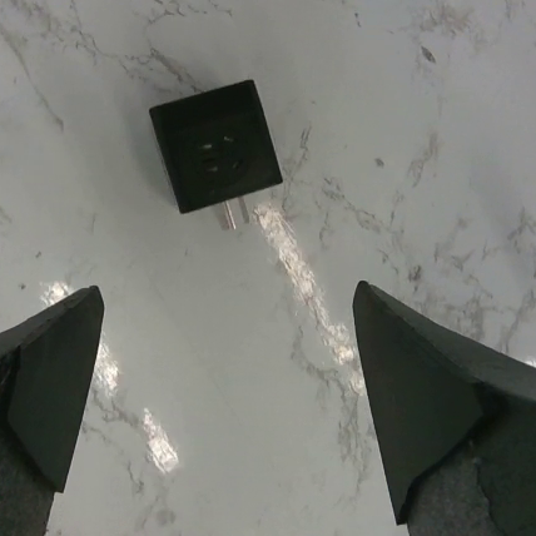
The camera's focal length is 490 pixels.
A gripper closing on the black cube plug located at (x=217, y=148) needs an opening of about 6cm.
